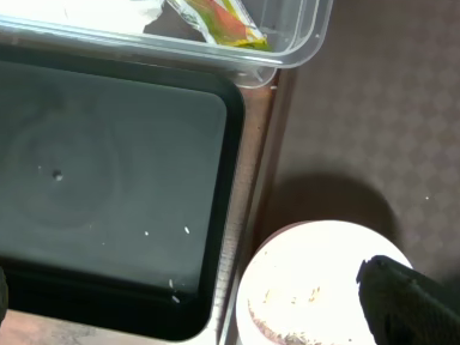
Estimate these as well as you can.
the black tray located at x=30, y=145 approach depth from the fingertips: 0.206 meters
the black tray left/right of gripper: left
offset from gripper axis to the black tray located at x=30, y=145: 0.118 meters to the left, 0.068 meters down
